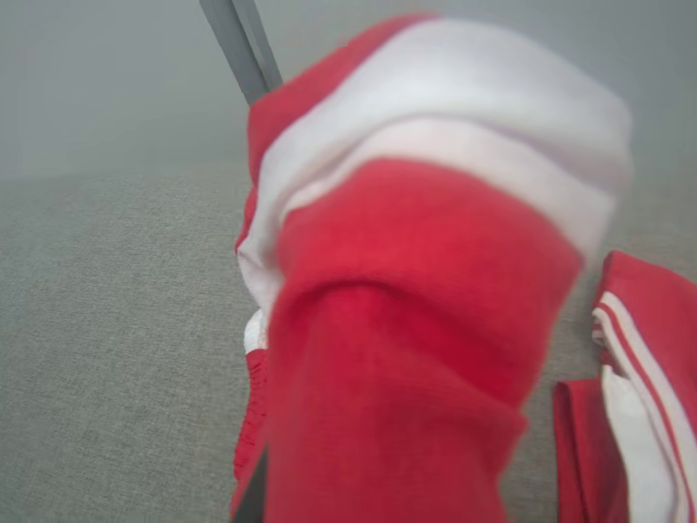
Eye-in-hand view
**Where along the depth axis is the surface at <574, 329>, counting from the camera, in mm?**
190

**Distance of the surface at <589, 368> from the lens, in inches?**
6.9

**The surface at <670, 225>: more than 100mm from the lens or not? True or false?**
true

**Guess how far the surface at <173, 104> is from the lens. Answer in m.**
0.632

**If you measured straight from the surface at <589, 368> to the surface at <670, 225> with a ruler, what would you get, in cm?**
12.6

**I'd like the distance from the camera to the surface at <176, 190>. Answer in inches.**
14.6

